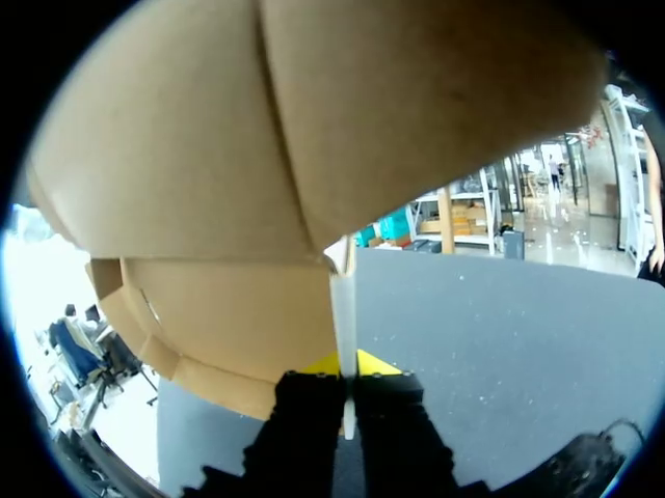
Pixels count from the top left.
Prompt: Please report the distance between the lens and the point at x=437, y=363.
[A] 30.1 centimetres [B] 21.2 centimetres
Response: B

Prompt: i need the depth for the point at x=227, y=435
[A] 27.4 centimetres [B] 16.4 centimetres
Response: B

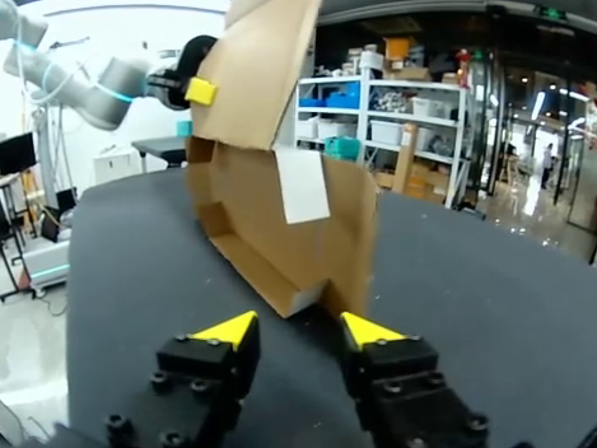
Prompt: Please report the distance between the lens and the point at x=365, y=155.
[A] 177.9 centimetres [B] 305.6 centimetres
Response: B

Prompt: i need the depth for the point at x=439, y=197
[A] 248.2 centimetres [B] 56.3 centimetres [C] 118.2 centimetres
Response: A

